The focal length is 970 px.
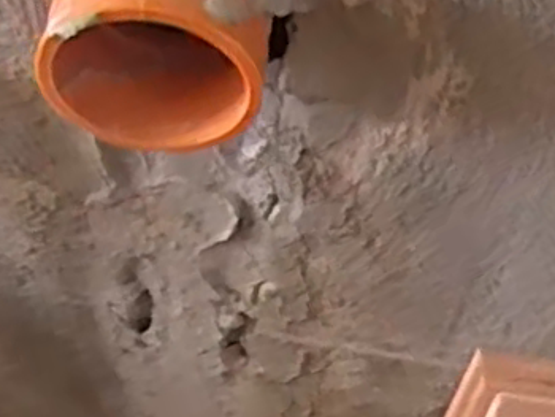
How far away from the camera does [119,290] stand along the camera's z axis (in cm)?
50.0

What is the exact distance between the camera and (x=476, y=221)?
39.2 cm

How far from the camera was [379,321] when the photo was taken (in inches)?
18.83

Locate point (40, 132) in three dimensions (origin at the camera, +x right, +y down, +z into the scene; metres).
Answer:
(-0.095, -0.030, 0.382)

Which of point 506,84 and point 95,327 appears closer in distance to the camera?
point 506,84

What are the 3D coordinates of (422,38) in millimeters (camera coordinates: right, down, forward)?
(47, -55, 310)

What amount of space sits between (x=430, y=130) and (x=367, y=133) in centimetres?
2.3

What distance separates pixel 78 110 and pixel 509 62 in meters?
0.14

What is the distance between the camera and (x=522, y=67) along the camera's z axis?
0.32 metres

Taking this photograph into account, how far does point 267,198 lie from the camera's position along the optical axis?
404 millimetres

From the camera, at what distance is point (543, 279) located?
0.42m

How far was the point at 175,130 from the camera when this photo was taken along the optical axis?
304 mm

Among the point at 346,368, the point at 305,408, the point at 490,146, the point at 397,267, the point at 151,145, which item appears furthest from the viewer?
the point at 305,408

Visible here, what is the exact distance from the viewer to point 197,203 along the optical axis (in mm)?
414

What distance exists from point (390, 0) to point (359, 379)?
290mm

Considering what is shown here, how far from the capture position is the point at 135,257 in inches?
18.32

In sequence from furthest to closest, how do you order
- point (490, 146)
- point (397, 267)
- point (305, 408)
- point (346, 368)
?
point (305, 408), point (346, 368), point (397, 267), point (490, 146)

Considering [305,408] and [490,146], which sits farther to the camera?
[305,408]

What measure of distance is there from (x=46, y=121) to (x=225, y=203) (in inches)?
3.32

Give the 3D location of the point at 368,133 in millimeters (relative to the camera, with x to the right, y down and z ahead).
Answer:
(33, -27, 354)

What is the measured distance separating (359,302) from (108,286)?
128 millimetres

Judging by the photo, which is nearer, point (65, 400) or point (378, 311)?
point (378, 311)

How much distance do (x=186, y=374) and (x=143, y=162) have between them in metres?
0.21
